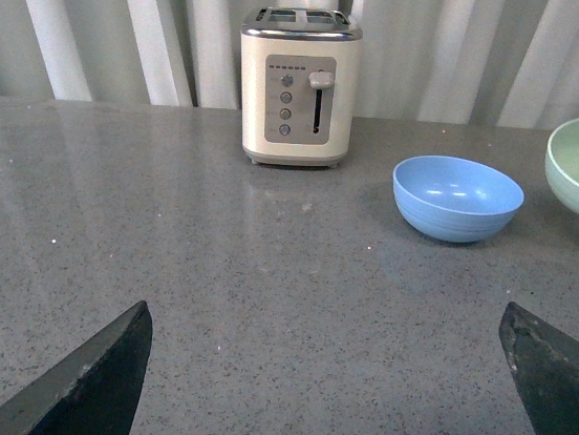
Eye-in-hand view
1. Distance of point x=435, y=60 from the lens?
Its depth is about 728 millimetres.
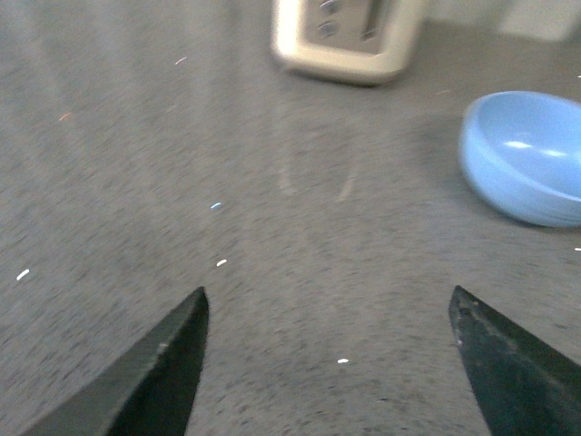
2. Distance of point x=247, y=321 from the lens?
Its depth is about 224 millimetres.
